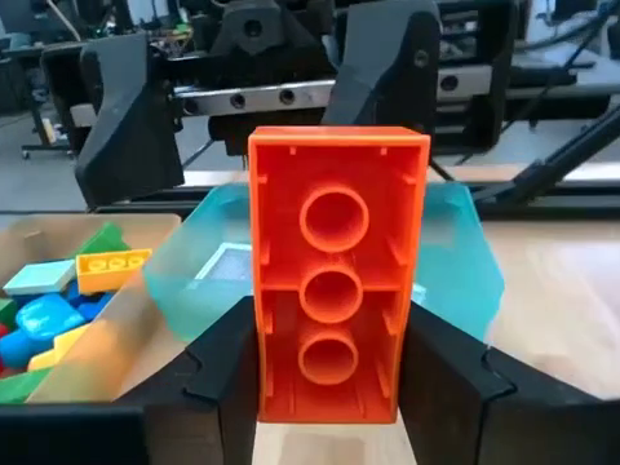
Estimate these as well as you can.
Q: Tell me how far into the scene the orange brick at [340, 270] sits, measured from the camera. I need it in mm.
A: 84 mm
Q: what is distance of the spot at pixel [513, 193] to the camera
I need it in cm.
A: 45.0 cm
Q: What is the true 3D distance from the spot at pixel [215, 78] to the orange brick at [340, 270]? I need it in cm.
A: 11.9 cm
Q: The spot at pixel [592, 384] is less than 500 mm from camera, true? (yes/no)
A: yes
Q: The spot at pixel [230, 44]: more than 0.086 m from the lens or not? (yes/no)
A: yes
